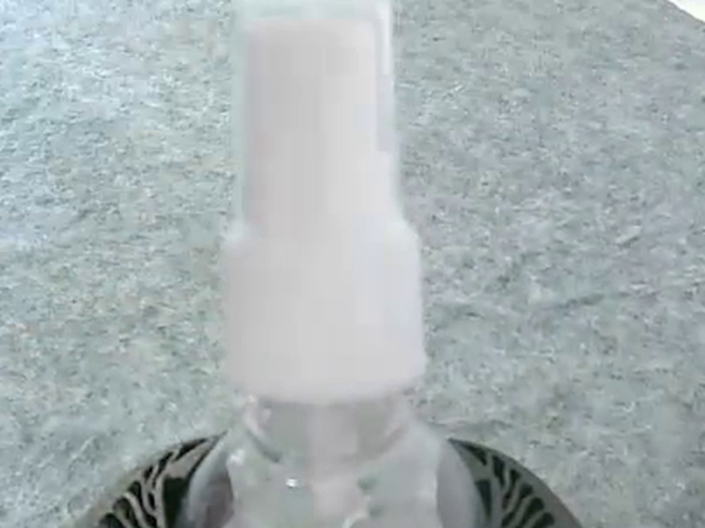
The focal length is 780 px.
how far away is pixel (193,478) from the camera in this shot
4.3 in.
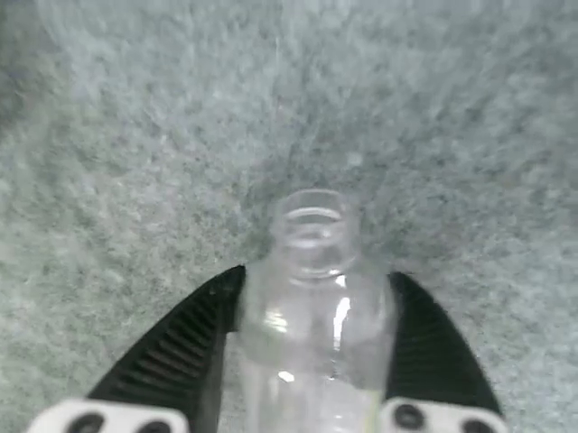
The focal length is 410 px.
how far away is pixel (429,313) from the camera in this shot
4.2 in.
